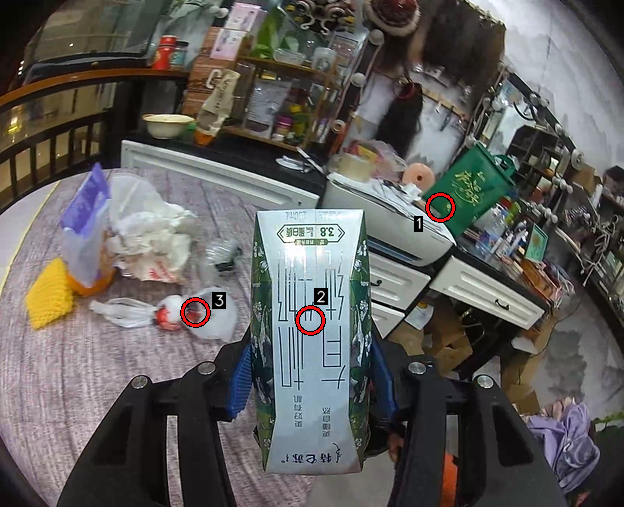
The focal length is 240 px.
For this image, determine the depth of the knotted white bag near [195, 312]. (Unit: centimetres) ~22.8 centimetres
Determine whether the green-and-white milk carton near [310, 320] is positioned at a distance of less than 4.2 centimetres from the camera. no
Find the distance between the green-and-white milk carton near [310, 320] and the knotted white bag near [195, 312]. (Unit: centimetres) ~19.1 centimetres
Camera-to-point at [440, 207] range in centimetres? ~73.8 centimetres
